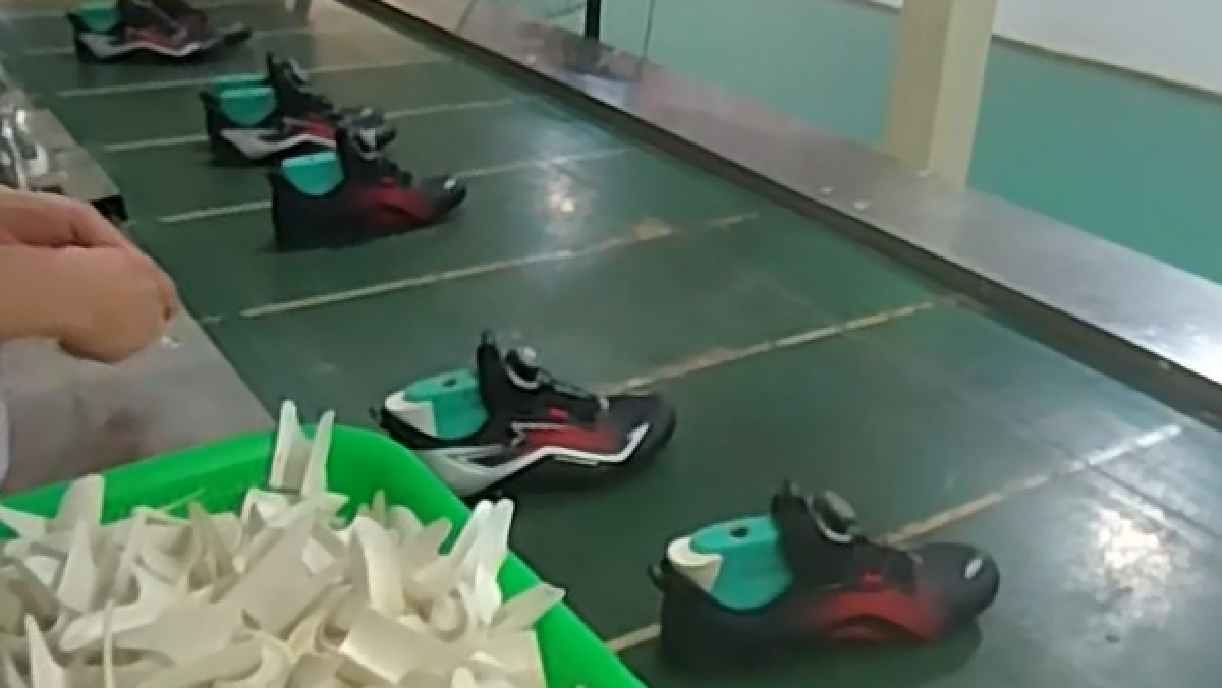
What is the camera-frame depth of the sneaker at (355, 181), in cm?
152.9
